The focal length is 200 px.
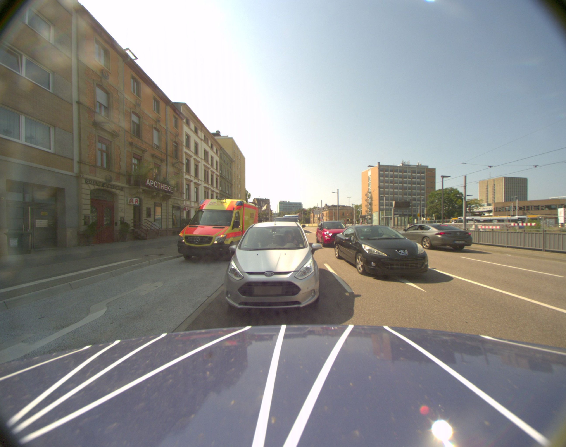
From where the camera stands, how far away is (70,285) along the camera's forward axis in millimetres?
4716

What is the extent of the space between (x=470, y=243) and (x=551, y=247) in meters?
3.02

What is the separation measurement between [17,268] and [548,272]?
1747 cm

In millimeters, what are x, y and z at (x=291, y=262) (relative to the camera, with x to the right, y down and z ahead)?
(126, 644, 3450)

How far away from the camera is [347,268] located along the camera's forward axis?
7.09 meters

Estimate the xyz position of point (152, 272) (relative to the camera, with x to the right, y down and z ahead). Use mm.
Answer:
(-4329, 1526, 6547)

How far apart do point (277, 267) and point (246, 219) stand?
22.9 ft

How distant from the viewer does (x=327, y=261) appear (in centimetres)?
832

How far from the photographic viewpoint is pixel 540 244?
8642mm

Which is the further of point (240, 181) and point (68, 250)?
point (240, 181)

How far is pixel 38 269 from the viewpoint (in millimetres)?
6669

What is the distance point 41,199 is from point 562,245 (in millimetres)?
25246

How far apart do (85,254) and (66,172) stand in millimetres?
5731

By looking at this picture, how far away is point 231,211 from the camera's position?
8788 mm

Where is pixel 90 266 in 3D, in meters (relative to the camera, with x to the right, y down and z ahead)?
(-6.83, 1.44, 7.03)

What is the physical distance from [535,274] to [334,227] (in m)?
8.56

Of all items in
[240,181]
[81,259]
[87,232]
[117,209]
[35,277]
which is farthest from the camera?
[240,181]

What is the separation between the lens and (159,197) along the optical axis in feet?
64.0

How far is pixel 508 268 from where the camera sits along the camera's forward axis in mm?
6914

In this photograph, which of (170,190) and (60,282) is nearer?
(60,282)

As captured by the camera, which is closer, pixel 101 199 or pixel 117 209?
pixel 101 199

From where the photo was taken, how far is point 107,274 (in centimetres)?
563

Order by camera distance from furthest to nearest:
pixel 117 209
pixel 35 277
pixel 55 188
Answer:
pixel 117 209, pixel 55 188, pixel 35 277
